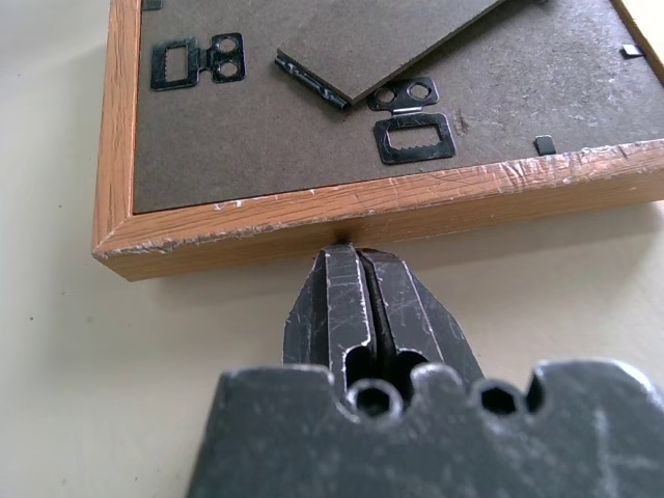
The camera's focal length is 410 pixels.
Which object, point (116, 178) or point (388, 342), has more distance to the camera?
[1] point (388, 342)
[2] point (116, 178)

2

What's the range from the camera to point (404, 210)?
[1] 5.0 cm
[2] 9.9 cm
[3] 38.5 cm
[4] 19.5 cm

2

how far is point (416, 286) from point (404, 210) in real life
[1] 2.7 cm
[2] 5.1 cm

1

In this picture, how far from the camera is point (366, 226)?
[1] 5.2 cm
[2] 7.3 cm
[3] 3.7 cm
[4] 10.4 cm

4

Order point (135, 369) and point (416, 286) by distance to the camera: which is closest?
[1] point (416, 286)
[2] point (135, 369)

1

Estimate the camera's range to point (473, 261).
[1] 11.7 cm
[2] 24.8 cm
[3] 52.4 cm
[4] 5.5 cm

1

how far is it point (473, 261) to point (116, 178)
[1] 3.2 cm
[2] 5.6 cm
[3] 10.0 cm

3

